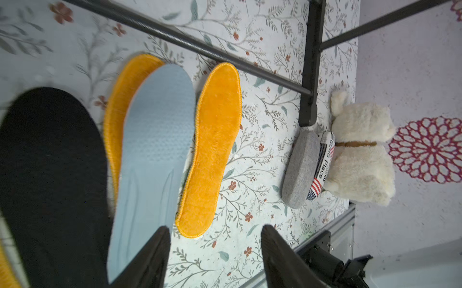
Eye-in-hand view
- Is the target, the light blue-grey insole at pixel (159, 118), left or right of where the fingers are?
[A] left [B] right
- A
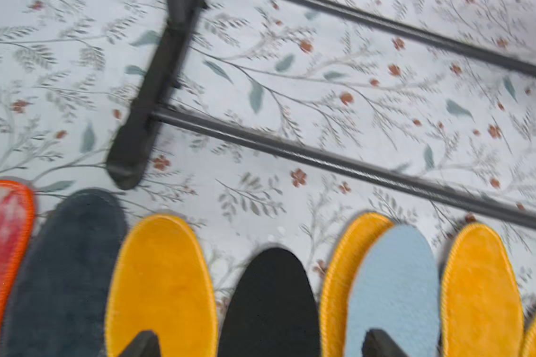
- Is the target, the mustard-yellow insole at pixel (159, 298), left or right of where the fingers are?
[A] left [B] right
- A
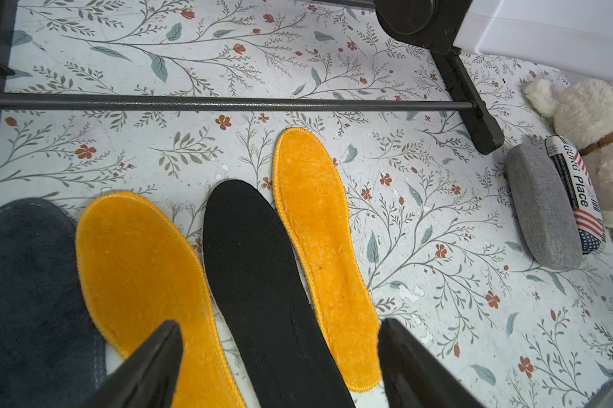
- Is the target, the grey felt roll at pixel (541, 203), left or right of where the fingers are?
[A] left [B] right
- B
